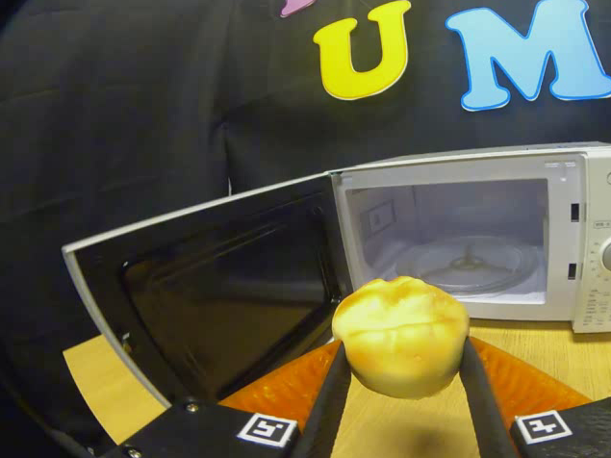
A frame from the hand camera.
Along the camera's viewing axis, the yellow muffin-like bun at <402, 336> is 5 in out.
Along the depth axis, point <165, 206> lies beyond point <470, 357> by 33 in.
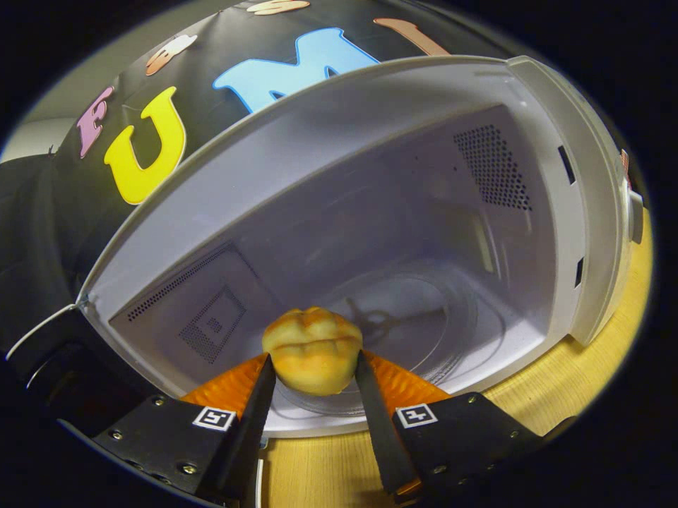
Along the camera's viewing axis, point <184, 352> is 6 in out.
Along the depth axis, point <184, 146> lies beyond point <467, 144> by 9 in.
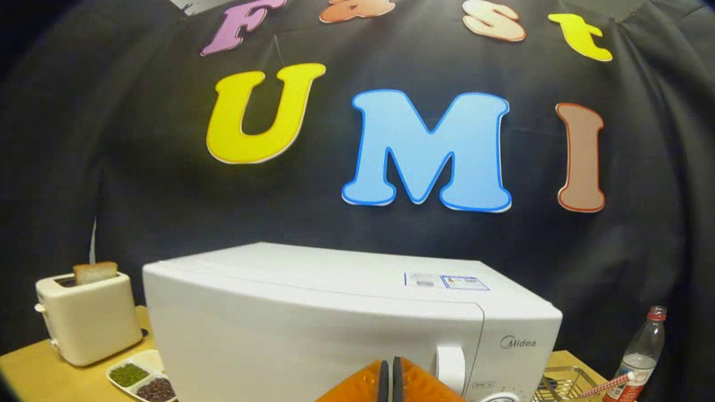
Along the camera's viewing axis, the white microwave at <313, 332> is 8 in out.
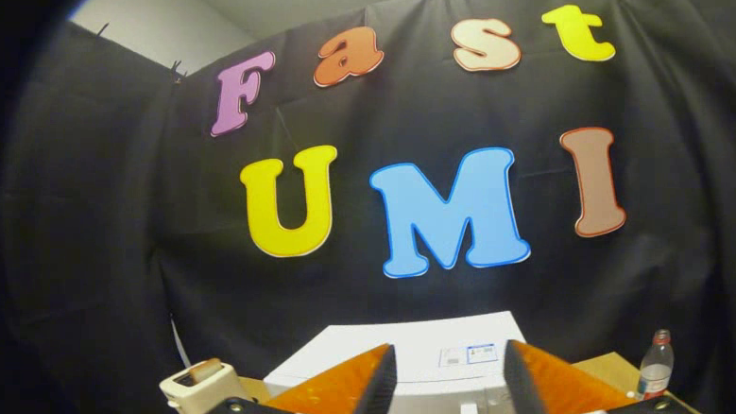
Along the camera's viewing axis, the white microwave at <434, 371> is 14 in out.
